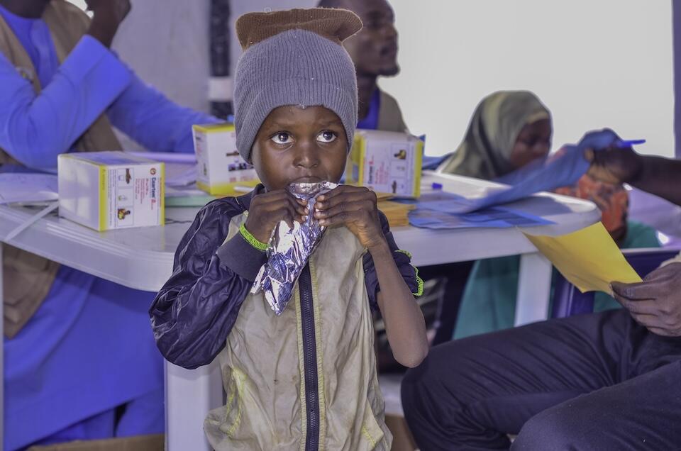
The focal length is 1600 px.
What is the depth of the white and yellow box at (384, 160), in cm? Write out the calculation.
Edge pixels: (346, 164), (422, 164)
Actual size ~ 11.3 cm
Size in pixels = 422 - 346 = 76 px
Distance from the camera = focal length * actual size / size in pixels = 1600 * 11.3 / 76 = 237.9 cm
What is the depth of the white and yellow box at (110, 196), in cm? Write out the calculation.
Edge pixels: (58, 191), (165, 191)
Actual size ~ 14.2 cm
Size in pixels = 165 - 58 = 107 px
Distance from the camera = focal length * actual size / size in pixels = 1600 * 14.2 / 107 = 212.3 cm
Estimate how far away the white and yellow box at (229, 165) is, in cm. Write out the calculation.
Edge pixels: (225, 123), (225, 196)
Actual size ~ 10.5 cm
Size in pixels = 196 - 123 = 73 px
Distance from the camera = focal length * actual size / size in pixels = 1600 * 10.5 / 73 = 230.1 cm
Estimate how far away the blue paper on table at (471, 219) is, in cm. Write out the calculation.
Edge pixels: (410, 224), (551, 220)
Actual size ~ 19.9 cm
Size in pixels = sqrt((551 - 410)**2 + (224 - 220)**2) = 141 px
Distance from the camera = focal length * actual size / size in pixels = 1600 * 19.9 / 141 = 225.8 cm
